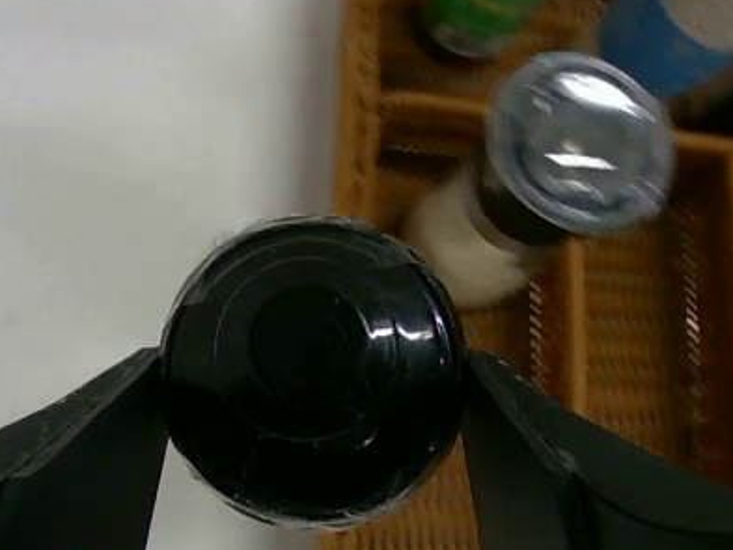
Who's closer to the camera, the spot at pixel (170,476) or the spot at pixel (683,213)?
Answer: The spot at pixel (170,476)
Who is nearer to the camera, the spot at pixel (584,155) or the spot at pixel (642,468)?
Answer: The spot at pixel (642,468)
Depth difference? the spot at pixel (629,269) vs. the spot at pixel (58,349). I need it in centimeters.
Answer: 5.7cm
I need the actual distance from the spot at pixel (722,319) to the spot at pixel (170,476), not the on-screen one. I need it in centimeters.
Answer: 26.6cm
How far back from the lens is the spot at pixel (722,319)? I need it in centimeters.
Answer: 34.8cm
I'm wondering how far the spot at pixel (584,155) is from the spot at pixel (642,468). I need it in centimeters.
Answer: 16.8cm
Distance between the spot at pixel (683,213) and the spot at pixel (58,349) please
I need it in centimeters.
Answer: 31.9cm
